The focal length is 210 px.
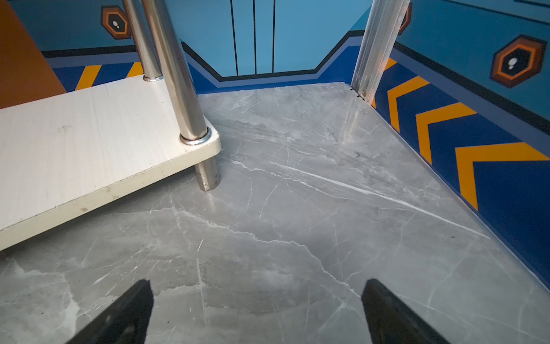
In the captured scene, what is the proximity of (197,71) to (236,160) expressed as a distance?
23.3 centimetres

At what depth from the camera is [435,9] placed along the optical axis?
31.6cm

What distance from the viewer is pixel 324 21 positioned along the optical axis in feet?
1.289

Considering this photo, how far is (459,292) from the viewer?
7.17 inches

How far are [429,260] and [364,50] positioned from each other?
1.272 ft

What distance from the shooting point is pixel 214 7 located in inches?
13.38

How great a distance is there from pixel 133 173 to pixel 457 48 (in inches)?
16.20

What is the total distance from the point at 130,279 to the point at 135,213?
0.218 ft

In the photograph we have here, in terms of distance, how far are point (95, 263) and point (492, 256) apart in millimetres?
362

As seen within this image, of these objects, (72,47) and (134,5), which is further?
(72,47)

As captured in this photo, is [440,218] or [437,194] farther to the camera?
[437,194]

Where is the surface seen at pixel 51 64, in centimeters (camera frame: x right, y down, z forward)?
(-39.2, -17.5, 33.8)

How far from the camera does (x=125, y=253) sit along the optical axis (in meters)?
0.186

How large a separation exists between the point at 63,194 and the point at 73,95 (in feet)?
0.586

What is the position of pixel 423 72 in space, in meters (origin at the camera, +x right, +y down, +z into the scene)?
(0.233, -0.147, 0.348)

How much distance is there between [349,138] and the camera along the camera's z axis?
0.317m

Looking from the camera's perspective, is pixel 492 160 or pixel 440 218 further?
pixel 492 160

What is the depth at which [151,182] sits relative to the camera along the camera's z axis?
6.95 inches

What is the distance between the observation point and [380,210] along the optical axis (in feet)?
0.767

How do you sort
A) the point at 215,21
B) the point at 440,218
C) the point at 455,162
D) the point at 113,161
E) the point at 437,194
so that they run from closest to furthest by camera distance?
the point at 113,161 < the point at 440,218 < the point at 437,194 < the point at 455,162 < the point at 215,21

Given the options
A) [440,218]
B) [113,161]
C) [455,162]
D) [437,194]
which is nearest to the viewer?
[113,161]

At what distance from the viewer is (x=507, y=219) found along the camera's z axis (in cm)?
26.4

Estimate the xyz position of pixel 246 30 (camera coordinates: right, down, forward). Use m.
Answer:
(-0.051, -0.236, 0.372)
